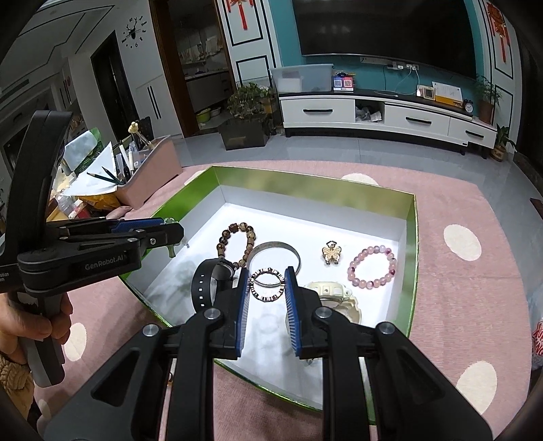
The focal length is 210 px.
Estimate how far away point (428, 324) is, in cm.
14.1
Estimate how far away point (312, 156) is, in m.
1.386
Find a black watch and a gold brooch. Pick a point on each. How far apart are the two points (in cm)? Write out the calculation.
Black watch: at (213, 276), depth ≈ 18.3 cm
Gold brooch: at (331, 251), depth ≈ 21.9 cm
Difference in the image plane ≈ 11.9 cm
Depth difference = 21.9 − 18.3 = 3.6 cm
Straight-line distance = √(difference in the image plane² + depth difference²) = √(11.9² + 3.6²) = 12.4 cm
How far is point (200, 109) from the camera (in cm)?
274.5
